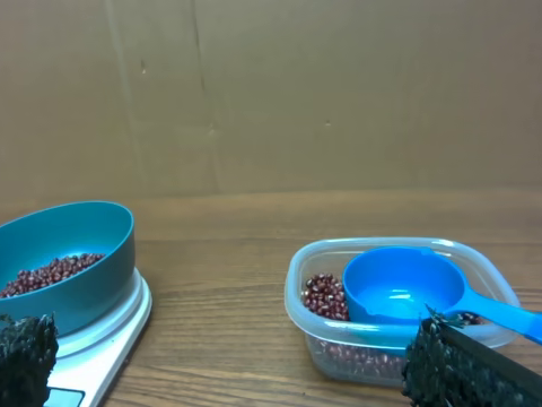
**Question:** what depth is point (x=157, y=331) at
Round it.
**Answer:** 35cm

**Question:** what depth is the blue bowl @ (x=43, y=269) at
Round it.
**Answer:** 35cm

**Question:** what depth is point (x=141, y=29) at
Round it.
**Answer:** 56cm

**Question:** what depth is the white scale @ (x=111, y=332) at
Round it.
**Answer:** 32cm

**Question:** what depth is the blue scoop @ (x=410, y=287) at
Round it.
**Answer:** 33cm

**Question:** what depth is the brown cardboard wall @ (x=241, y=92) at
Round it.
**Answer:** 58cm

